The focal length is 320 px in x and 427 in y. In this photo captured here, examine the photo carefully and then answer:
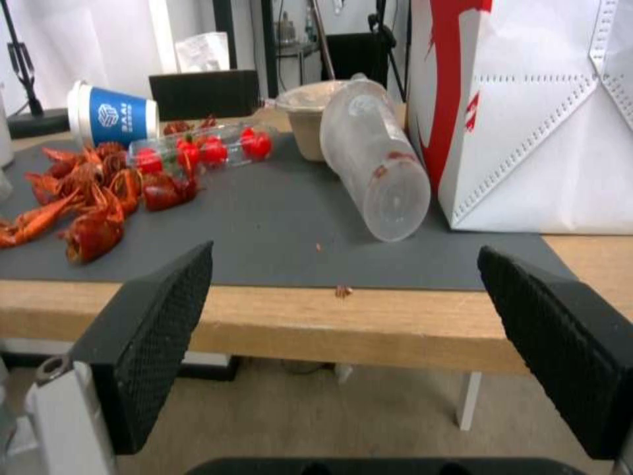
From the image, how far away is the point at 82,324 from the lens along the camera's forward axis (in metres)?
0.228

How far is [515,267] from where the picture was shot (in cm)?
10.1

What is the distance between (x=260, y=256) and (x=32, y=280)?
0.183m

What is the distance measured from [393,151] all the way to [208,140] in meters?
0.294

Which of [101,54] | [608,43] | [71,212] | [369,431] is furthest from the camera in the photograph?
[369,431]

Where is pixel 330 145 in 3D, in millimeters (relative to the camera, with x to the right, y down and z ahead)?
(14, -79, 338)

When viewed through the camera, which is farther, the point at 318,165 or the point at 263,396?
the point at 263,396

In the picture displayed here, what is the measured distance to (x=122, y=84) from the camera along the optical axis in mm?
816

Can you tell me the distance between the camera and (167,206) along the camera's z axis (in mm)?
353

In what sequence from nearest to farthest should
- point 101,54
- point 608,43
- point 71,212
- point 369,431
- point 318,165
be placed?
1. point 608,43
2. point 71,212
3. point 318,165
4. point 101,54
5. point 369,431

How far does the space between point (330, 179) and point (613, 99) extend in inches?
10.33

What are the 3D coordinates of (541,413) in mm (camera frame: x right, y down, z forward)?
(783, 439, 1105)

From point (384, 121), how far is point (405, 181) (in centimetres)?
6.3

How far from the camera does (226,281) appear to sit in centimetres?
24.4

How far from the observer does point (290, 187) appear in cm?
38.4

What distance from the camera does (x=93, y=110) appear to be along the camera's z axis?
0.510 m

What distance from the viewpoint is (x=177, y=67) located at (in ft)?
2.708

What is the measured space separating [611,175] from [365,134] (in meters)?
0.197

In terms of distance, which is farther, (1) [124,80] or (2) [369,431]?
(2) [369,431]

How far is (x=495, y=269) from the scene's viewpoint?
0.112 meters

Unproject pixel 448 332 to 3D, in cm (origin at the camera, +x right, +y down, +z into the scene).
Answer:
(7.8, 3.9, 19.0)

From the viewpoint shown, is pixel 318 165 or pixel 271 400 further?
pixel 271 400

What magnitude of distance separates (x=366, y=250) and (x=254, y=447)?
909 millimetres
